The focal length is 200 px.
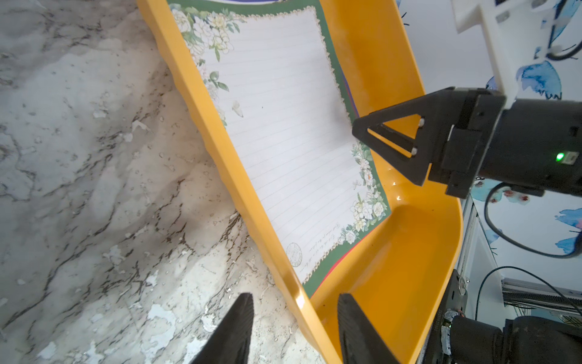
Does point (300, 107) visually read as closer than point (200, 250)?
No

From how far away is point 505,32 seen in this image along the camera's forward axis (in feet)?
0.375

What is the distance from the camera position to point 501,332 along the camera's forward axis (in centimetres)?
27.8

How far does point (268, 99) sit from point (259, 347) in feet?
0.651

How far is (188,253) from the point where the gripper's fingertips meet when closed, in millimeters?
90

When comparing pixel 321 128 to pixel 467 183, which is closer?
pixel 467 183

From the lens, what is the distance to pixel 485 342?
0.889 feet

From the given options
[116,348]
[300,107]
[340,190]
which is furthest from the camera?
[340,190]

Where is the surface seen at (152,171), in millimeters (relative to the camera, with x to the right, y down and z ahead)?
(-96, -9, 138)

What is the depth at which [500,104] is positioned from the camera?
0.120 m

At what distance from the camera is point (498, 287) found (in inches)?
20.07

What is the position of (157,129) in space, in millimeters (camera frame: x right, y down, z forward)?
(-96, -36, 143)

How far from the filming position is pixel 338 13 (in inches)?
9.26

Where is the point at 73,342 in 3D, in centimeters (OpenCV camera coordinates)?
(-11.8, 7.9, 10.9)

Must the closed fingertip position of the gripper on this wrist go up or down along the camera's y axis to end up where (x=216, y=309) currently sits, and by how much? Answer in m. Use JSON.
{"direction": "down", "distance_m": 0.035}

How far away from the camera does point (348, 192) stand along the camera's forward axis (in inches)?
9.23

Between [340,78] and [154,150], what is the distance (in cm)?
20.9

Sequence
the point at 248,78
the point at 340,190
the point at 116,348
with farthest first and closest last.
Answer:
the point at 340,190, the point at 248,78, the point at 116,348

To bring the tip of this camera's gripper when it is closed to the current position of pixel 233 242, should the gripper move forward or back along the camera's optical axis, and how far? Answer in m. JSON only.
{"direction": "forward", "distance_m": 0.068}

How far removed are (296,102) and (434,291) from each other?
0.221 meters

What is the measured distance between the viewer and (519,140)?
124 millimetres

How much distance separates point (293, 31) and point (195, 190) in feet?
0.593

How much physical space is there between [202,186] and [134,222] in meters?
0.046

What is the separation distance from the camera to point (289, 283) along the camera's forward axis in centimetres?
11.0

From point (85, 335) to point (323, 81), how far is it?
0.266 meters

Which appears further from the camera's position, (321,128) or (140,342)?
(321,128)

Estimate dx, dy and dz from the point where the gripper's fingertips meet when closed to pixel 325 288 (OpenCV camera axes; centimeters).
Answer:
(3.2, 4.7, 11.1)
